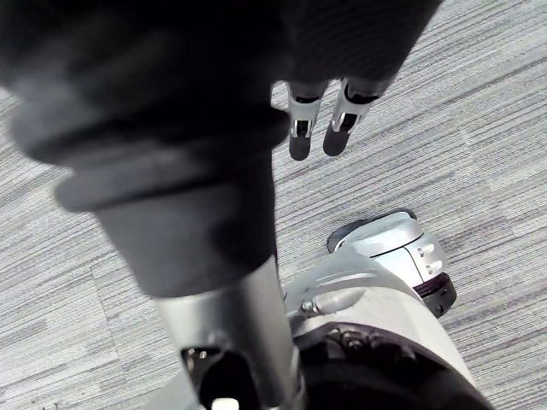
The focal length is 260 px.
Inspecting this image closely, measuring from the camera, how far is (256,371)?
0.06 meters

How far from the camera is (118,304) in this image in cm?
60.6

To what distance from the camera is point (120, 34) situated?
0.129ft

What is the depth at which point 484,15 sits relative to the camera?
0.50 metres

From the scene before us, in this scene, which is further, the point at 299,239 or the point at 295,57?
the point at 299,239

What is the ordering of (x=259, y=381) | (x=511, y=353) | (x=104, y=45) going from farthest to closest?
(x=511, y=353) → (x=259, y=381) → (x=104, y=45)

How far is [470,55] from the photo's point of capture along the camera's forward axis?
0.50 m

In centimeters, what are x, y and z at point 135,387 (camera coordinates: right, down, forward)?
(-30.3, 39.3, 58.8)

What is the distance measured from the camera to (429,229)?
0.50 metres

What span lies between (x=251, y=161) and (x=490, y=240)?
0.60 meters

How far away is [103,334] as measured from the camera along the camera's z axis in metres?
0.61

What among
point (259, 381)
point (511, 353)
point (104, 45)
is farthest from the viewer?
point (511, 353)

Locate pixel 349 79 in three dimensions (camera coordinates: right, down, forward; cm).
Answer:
(2.9, -4.9, 9.5)

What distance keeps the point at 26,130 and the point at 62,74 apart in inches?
0.56

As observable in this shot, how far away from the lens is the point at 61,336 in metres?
0.63

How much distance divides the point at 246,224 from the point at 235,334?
27mm

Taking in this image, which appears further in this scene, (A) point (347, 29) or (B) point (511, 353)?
(B) point (511, 353)

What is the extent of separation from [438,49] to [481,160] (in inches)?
9.21

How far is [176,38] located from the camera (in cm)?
4.4

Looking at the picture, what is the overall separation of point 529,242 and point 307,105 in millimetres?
575

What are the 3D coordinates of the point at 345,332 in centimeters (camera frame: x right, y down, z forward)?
(3.4, 5.3, 11.6)

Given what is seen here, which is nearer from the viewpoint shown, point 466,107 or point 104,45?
point 104,45

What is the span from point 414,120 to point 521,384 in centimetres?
53.1
